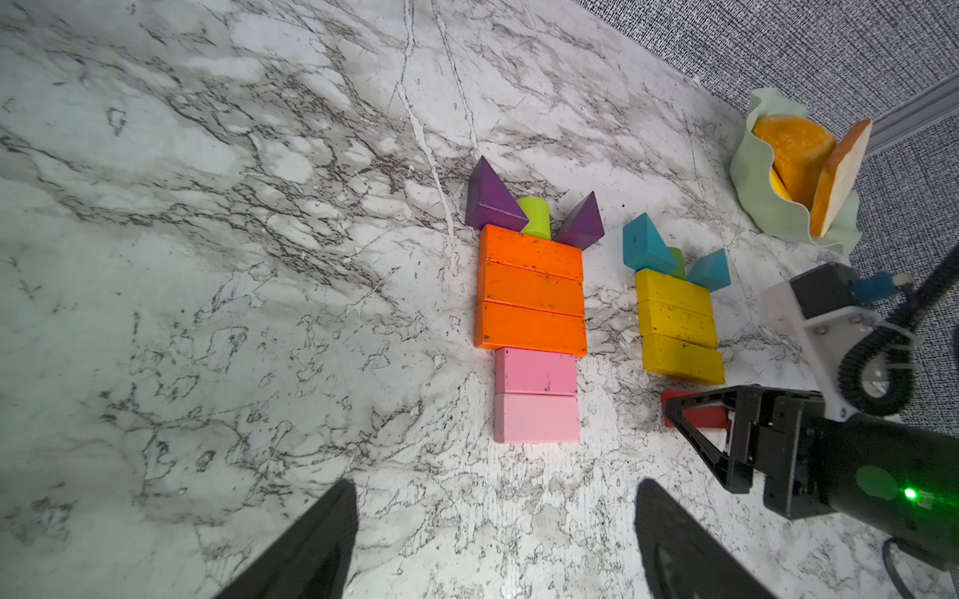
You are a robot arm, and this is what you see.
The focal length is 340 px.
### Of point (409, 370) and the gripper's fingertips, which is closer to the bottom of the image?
The gripper's fingertips are closer to the bottom edge than point (409, 370).

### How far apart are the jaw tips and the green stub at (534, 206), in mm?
The gap between the jaw tips and the green stub at (534, 206) is about 219 mm.

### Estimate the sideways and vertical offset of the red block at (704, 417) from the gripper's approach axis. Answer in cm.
The sideways and vertical offset from the gripper's axis to the red block at (704, 417) is 15.6 cm to the right and 9.0 cm down.

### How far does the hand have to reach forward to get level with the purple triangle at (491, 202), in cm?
To be level with the purple triangle at (491, 202), the gripper must still advance 18.3 cm.

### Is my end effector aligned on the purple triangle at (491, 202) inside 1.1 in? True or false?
False

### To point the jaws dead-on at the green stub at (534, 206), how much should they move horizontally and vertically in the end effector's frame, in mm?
The sideways and vertical offset from the gripper's axis to the green stub at (534, 206) is 37 mm to the right and 32 mm up.

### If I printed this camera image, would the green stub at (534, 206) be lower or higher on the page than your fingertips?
In the camera image, the green stub at (534, 206) appears higher than the fingertips.

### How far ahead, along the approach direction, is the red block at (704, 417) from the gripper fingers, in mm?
In the gripper's forward direction, the gap from the tips to the red block at (704, 417) measures 121 mm.

